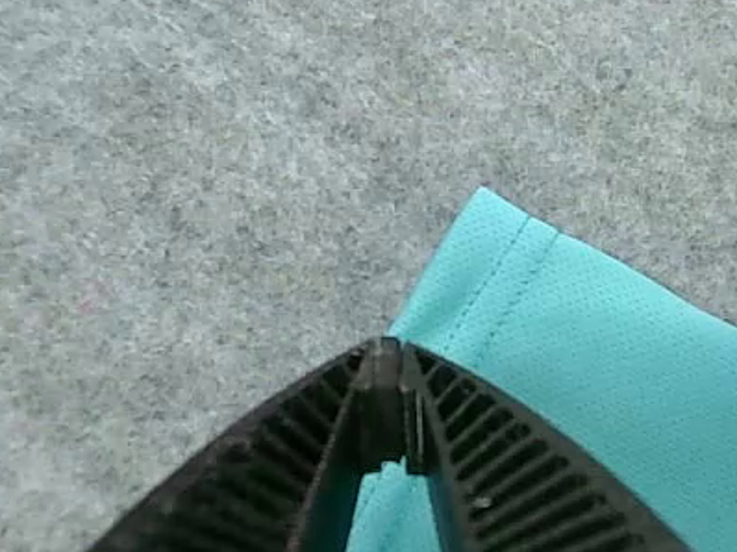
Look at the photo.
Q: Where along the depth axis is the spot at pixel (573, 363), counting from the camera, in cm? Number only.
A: 15.7
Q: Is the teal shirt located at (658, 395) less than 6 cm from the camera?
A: no
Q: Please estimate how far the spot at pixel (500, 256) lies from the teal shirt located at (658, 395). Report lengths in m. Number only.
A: 0.039
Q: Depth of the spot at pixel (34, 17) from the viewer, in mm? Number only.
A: 175
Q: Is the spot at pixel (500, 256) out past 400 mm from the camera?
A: no
